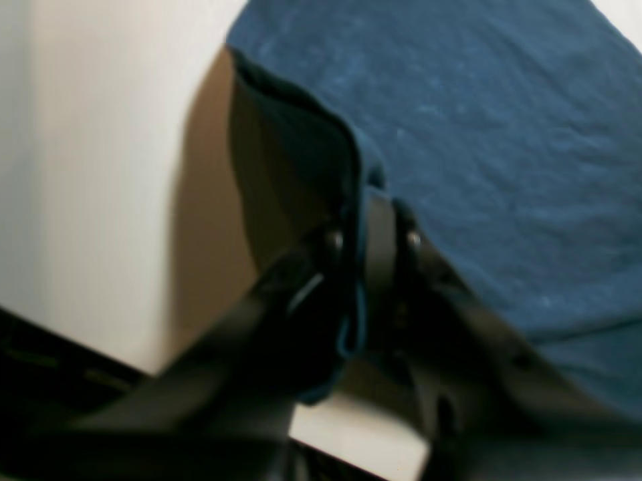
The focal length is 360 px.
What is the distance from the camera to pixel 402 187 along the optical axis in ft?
0.656

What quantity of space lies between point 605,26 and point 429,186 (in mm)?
216

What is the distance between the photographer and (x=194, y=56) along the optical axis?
0.197 meters

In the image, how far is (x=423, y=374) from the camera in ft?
0.284

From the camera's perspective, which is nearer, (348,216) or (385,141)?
(348,216)

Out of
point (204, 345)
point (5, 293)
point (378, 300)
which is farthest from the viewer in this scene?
point (5, 293)

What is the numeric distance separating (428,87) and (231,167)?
0.123 metres

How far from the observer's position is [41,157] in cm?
17.7

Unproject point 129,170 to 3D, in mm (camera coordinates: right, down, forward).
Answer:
(-91, -34, 185)

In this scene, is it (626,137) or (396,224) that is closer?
(396,224)

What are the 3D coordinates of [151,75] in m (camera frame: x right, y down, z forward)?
(-0.083, -0.082, 0.192)

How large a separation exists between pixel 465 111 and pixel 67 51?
21.0 centimetres

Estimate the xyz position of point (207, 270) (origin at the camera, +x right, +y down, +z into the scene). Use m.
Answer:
(-0.056, 0.015, 0.189)

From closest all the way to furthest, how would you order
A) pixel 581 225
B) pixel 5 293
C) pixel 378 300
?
pixel 378 300
pixel 5 293
pixel 581 225

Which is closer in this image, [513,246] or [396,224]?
[396,224]

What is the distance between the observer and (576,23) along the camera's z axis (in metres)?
0.251

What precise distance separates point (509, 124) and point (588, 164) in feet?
0.242

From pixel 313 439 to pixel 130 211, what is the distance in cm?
14.8

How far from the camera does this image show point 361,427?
20.1 cm

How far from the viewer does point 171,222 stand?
18.7 centimetres

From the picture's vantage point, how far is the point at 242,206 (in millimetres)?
196

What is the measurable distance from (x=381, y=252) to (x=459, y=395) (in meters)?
0.040

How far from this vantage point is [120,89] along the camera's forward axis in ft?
0.615
